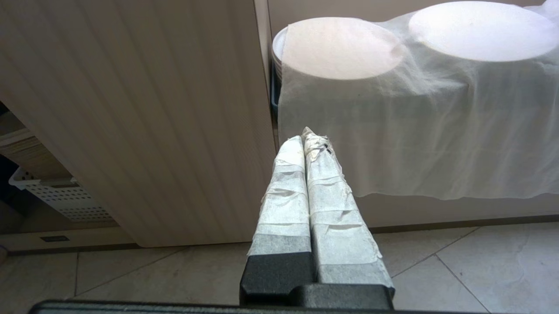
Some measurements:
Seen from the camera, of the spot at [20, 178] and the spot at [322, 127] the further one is the spot at [20, 178].
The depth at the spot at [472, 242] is 68.0 cm.
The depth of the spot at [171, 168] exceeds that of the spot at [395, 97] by 9.4 cm.
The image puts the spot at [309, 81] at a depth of 44.0 cm.
